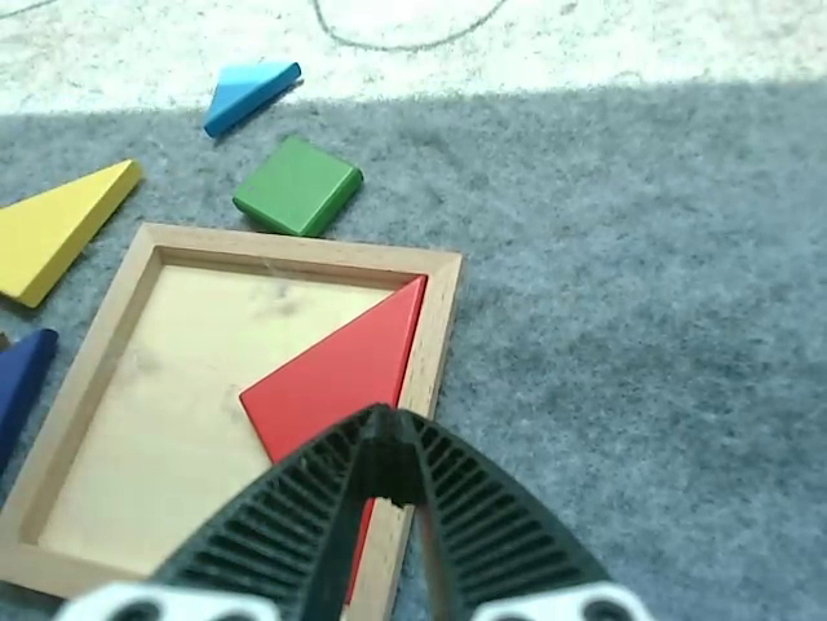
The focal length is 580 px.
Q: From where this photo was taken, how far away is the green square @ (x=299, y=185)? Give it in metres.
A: Approximately 0.211 metres
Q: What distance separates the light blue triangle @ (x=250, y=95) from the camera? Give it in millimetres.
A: Approximately 238 millimetres
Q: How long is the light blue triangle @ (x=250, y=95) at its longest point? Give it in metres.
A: Approximately 0.038 metres
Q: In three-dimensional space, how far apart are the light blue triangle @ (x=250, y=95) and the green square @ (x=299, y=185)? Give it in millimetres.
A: Approximately 56 millimetres
